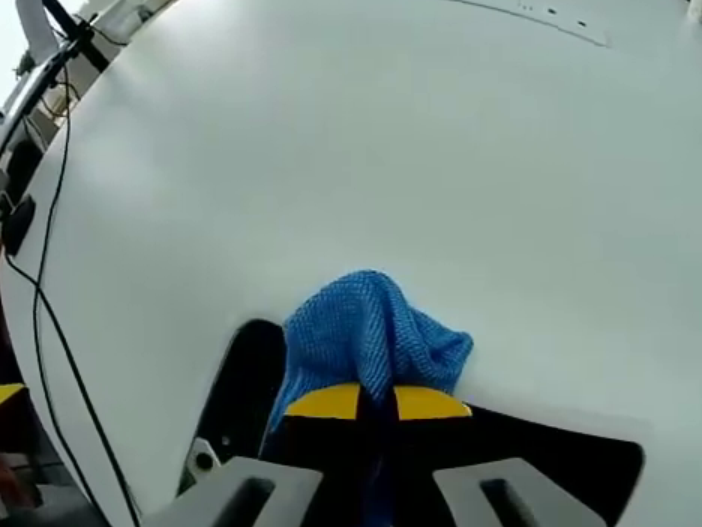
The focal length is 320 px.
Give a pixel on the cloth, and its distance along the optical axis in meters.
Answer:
(371,337), 0.112 meters

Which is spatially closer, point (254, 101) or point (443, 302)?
point (443, 302)

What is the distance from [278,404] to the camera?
0.13 metres

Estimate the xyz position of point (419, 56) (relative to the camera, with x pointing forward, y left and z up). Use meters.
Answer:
(0.202, -0.052, 0.160)

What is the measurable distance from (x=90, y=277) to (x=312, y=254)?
0.20 m

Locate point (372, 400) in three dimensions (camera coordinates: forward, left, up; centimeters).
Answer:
(10.2, -0.7, -4.8)

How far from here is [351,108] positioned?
19.3cm

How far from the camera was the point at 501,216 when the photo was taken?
150 mm

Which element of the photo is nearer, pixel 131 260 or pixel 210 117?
pixel 131 260

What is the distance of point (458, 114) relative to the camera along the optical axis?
17.6 cm

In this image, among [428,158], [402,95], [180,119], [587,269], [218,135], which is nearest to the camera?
[587,269]

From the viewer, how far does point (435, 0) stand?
0.23 meters

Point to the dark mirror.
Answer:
[567, 457]

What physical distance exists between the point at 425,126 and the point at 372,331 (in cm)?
13.1

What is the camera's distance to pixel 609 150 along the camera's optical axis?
14.7cm

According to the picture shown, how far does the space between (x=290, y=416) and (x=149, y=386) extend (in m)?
0.14

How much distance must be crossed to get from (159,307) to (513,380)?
0.667 ft

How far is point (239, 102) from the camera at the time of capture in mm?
221

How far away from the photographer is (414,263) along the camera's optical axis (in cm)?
15.1
